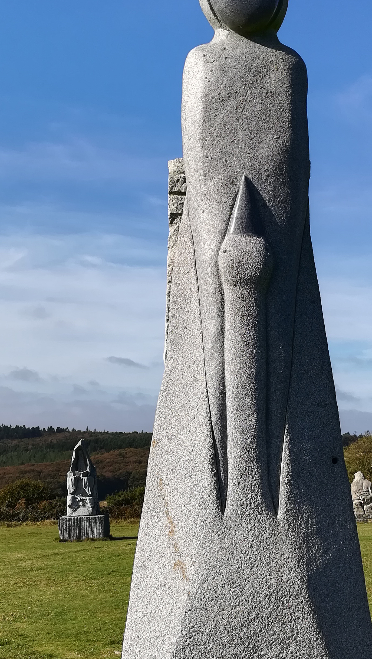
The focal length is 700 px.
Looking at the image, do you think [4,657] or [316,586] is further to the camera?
[4,657]

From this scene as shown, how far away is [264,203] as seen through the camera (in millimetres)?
3454

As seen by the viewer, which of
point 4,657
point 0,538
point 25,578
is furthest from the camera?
point 0,538

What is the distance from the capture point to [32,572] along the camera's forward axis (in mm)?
12077

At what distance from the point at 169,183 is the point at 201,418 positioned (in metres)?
1.36

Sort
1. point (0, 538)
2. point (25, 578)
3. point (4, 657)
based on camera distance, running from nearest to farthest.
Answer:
point (4, 657) → point (25, 578) → point (0, 538)

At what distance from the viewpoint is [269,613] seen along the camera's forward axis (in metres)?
3.04

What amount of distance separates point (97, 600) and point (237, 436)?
24.8 ft

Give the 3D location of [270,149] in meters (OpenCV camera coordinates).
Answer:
(0.41, -0.86, 3.47)

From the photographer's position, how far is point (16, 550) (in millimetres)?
14671

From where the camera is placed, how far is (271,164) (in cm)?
347

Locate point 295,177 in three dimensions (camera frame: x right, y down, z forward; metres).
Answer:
(0.54, -0.74, 3.51)

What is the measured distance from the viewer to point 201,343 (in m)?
3.44

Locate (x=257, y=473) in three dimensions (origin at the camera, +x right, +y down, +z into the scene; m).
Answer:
(0.33, 0.66, 3.20)

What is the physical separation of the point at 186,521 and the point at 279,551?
0.45m

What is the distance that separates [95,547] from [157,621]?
480 inches

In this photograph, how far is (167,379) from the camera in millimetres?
3512

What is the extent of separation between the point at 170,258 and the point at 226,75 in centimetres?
93

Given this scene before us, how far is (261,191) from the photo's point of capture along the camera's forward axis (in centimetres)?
346

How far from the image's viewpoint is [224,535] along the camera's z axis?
3.13m

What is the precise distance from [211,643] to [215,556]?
38 centimetres

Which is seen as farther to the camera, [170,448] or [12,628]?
[12,628]

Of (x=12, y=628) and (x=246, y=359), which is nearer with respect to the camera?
(x=246, y=359)
